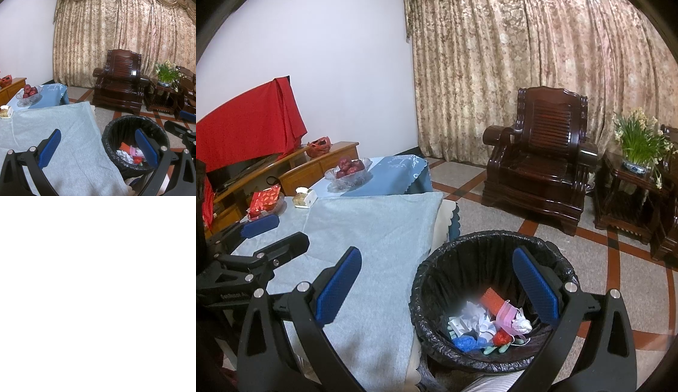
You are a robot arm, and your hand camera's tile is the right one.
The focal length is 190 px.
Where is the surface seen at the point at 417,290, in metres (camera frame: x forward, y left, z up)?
(0.320, 0.039, -0.176)

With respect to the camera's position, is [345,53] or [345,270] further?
[345,53]

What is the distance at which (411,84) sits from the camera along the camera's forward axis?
90.18 inches

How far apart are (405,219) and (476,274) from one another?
0.269 m

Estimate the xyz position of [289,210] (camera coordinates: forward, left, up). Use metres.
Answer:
(0.690, 0.721, -0.065)

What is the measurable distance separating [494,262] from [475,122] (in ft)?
6.427

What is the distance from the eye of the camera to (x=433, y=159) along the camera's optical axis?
2.588 m

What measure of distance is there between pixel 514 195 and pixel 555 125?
800 millimetres

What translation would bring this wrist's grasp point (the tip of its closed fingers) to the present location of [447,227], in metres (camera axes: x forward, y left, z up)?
(0.457, -0.029, -0.057)

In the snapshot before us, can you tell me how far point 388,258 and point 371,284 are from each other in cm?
8.6

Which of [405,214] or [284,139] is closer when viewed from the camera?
[405,214]

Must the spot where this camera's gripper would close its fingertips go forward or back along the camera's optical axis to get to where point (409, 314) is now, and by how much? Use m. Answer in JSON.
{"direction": "forward", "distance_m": 0.158}

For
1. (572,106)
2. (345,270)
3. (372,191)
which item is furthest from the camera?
(572,106)

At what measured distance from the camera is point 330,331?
25.0 centimetres

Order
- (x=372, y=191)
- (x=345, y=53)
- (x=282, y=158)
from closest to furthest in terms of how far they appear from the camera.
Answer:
(x=372, y=191) → (x=282, y=158) → (x=345, y=53)

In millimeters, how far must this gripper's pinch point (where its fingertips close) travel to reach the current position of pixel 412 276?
275

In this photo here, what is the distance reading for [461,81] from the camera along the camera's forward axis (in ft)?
6.255

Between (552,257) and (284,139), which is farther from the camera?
(284,139)

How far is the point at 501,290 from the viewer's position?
46.7cm

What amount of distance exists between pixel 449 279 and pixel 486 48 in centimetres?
220.5

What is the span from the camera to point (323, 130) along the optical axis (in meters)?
1.588

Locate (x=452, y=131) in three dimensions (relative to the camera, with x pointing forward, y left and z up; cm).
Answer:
(230.6, -19.5, 86.0)

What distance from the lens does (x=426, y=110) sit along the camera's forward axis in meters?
2.394

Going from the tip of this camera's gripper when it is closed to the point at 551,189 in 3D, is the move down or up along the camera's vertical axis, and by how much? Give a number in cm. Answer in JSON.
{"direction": "up", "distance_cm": 9.1}

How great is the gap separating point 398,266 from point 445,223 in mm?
232

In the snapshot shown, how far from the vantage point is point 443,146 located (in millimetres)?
2466

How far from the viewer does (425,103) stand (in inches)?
92.83
